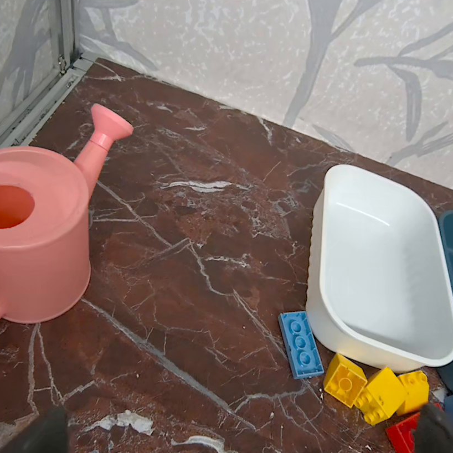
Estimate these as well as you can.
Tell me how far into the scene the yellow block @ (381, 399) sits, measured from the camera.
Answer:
The depth is 14.3 inches.
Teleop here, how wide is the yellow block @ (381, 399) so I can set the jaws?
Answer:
Somewhere near 1.9 inches.
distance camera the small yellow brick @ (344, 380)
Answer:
Maybe 14.9 inches.
